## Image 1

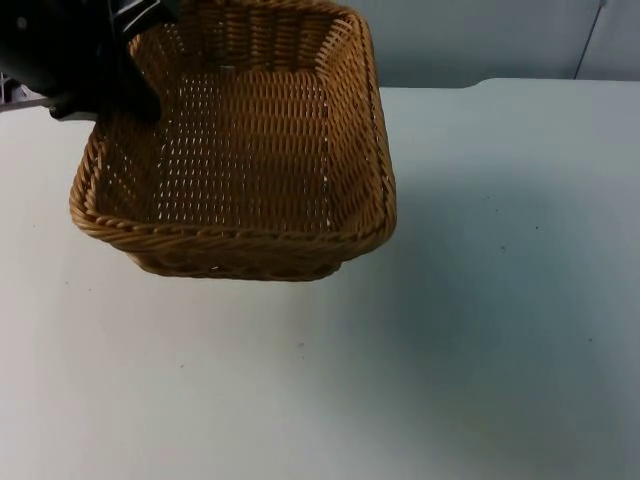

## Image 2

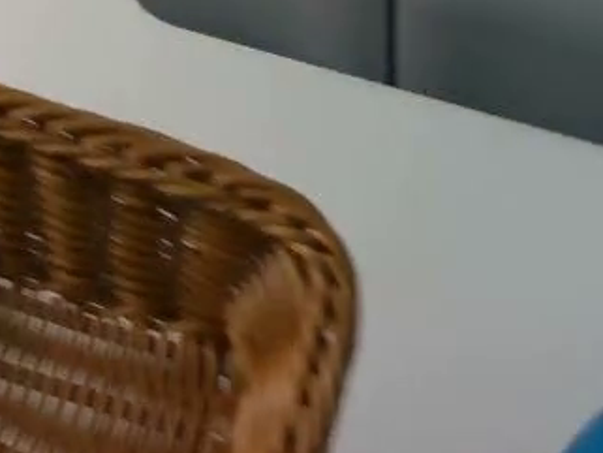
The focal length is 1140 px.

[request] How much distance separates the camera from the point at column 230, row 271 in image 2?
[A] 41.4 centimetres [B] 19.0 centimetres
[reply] [A]
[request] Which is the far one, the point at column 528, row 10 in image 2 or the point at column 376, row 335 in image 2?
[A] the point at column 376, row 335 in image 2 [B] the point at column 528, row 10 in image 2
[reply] [B]
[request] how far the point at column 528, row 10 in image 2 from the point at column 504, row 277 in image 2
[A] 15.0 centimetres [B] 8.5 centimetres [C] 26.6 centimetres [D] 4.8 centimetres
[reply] [A]
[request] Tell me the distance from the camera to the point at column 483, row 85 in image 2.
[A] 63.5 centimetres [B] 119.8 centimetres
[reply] [A]
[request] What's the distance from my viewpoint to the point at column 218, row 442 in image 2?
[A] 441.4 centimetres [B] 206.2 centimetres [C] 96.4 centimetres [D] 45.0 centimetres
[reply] [D]
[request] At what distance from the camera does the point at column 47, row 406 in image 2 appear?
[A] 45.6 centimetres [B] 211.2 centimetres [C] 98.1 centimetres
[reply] [A]
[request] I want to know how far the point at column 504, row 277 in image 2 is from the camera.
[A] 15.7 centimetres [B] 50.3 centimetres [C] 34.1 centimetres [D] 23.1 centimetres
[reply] [B]
